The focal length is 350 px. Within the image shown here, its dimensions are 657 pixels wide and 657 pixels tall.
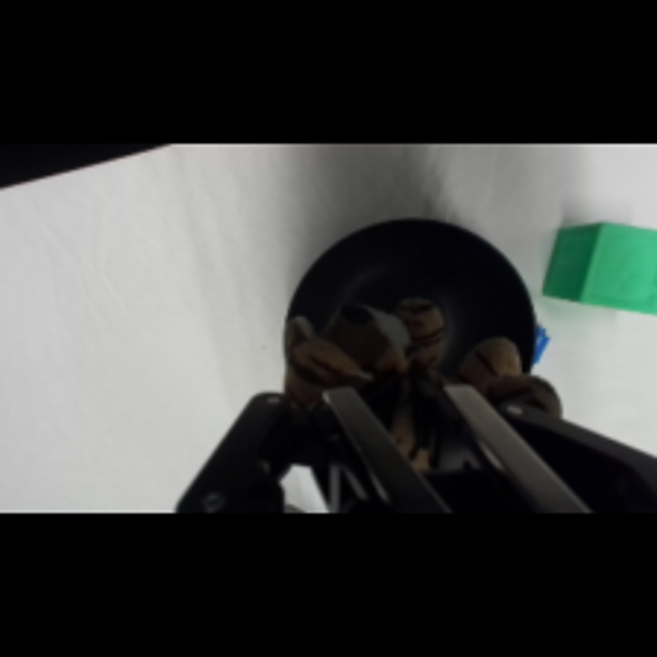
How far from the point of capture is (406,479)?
7.5 cm

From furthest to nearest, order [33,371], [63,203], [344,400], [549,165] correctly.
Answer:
[33,371] → [63,203] → [549,165] → [344,400]

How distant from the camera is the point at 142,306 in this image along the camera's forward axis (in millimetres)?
318

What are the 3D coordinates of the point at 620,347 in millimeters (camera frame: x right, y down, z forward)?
(249, 13, 304)

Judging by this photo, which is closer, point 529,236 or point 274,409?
point 274,409

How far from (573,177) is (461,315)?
0.449ft

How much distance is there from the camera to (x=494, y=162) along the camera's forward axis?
28.1 cm

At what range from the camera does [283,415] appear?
0.109 m

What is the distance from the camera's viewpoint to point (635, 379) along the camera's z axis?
30.9cm

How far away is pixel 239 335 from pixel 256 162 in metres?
0.147

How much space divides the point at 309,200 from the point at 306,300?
0.092 metres

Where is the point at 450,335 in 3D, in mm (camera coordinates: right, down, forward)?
(104, 2, 307)

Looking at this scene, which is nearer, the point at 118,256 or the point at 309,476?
the point at 118,256

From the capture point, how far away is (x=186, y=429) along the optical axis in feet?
1.110

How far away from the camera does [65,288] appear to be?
1.045ft

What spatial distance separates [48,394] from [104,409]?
0.055m

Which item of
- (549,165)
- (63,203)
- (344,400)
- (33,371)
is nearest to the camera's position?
(344,400)

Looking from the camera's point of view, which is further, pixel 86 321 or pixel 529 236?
pixel 86 321

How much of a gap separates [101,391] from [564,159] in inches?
17.62

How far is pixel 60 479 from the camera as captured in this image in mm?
356

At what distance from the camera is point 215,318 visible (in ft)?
1.038

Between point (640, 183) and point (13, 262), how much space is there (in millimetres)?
531

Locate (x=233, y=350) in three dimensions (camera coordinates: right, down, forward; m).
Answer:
(-0.087, 0.016, 0.321)
